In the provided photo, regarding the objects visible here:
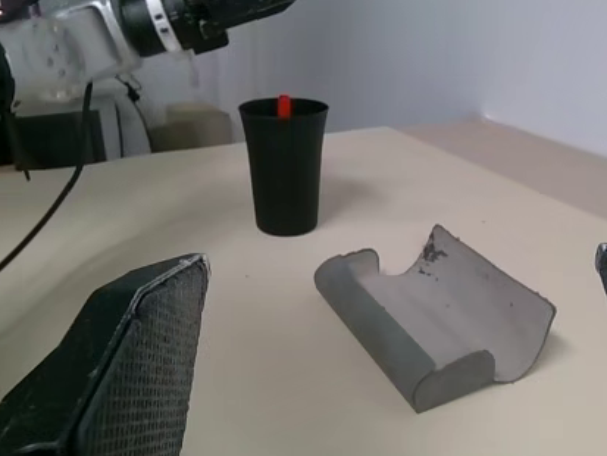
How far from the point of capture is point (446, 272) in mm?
446

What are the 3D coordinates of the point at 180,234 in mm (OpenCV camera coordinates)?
(-114, 6, 550)

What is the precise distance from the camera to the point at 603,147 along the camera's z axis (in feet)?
2.534

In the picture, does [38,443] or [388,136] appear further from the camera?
[388,136]

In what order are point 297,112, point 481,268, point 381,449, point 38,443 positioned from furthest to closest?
1. point 297,112
2. point 481,268
3. point 381,449
4. point 38,443

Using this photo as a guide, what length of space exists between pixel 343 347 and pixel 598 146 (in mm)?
581

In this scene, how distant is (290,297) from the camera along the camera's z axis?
444 millimetres

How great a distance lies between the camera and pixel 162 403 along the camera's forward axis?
0.079 m

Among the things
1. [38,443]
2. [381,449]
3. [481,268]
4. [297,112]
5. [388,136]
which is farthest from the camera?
[388,136]

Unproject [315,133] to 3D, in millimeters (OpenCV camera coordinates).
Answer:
(12, -85, 519)

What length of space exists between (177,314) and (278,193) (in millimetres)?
439

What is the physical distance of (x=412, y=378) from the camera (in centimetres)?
32.7

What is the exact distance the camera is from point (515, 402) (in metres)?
0.330

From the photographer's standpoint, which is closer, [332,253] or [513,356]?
[513,356]

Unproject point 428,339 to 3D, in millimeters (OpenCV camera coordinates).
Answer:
(84, 74, 382)

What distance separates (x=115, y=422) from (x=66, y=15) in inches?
17.62

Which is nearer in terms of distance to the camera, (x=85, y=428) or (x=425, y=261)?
(x=85, y=428)

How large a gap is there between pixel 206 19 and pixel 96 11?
8.2cm

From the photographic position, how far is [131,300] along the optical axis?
0.074m

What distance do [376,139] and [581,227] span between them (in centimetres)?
35.8

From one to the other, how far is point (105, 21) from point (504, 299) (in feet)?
1.185

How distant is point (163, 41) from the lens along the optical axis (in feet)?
1.516

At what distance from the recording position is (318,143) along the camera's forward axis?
0.532m
